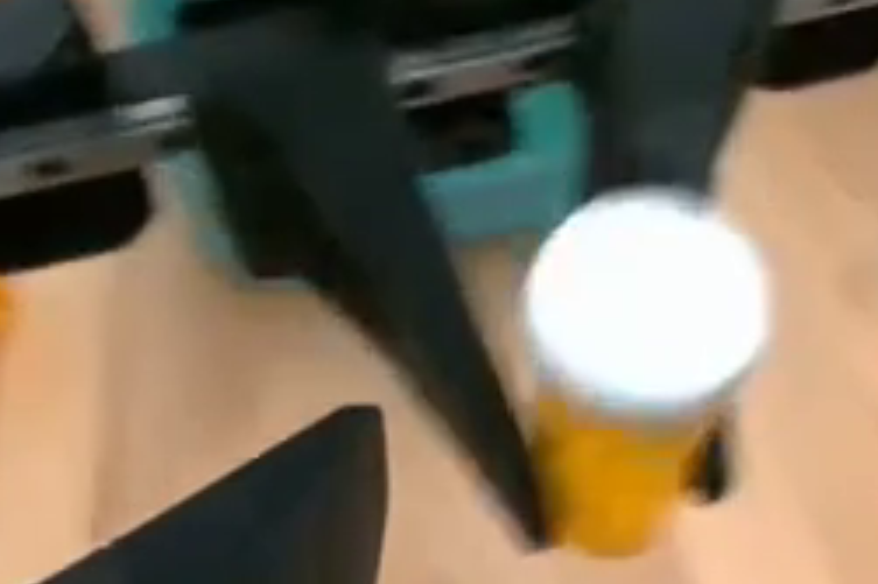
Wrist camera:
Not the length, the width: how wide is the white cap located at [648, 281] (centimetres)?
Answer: around 2.7 centimetres
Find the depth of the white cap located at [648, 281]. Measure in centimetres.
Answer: around 12.6 centimetres
